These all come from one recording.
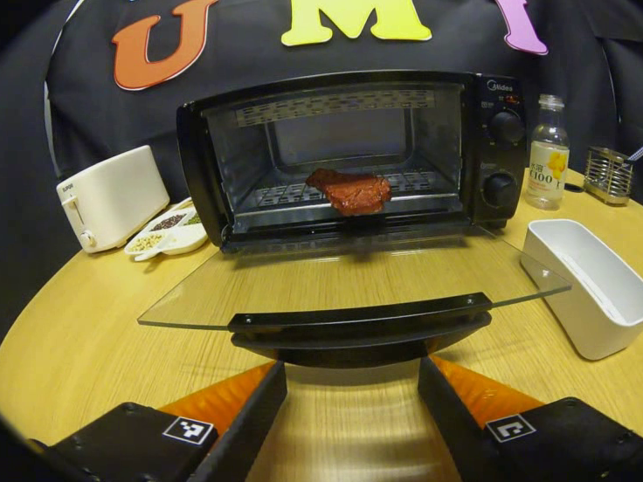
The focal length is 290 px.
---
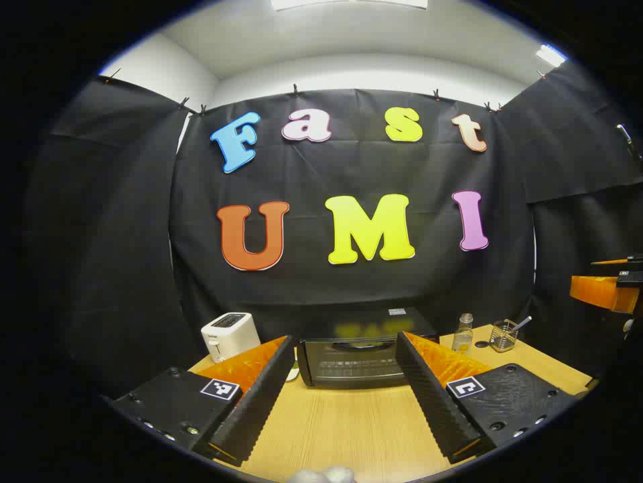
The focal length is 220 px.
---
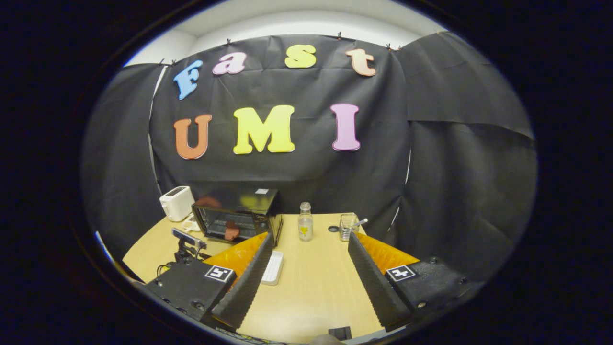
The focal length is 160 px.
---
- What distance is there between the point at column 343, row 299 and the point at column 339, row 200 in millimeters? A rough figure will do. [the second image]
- That's roughly 405 mm.
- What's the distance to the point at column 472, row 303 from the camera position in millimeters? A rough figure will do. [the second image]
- Roughly 683 mm from the viewpoint.
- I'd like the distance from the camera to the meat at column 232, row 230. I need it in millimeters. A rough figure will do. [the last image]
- The camera is 566 mm from the meat at column 232, row 230.
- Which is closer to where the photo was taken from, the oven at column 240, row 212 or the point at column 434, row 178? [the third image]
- It looks like the oven at column 240, row 212 is nearer.
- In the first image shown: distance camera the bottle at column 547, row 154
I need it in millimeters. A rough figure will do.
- Somewhere near 250 mm.
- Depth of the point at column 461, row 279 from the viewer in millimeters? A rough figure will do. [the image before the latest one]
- Looks like 698 mm.
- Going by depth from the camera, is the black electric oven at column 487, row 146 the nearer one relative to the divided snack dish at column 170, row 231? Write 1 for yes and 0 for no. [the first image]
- 1
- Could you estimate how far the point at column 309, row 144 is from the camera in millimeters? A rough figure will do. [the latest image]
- Around 824 mm.
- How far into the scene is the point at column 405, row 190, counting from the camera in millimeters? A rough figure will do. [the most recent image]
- 860 mm or so.
